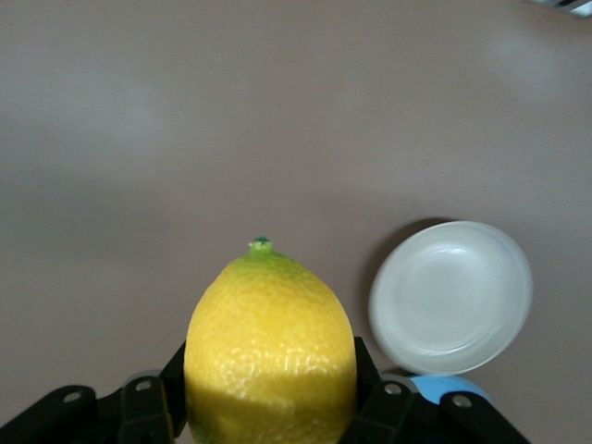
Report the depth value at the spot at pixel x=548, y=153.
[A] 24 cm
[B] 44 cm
[B]
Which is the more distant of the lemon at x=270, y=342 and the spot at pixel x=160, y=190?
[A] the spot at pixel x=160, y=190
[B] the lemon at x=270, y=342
[A]
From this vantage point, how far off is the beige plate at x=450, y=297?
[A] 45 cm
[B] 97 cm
[A]
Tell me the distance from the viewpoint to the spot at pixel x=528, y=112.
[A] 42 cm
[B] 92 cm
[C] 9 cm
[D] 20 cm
[A]
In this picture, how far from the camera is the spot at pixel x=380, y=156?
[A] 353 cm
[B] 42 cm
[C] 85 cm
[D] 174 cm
[B]
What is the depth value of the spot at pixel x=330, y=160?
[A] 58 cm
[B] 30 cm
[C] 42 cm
[C]
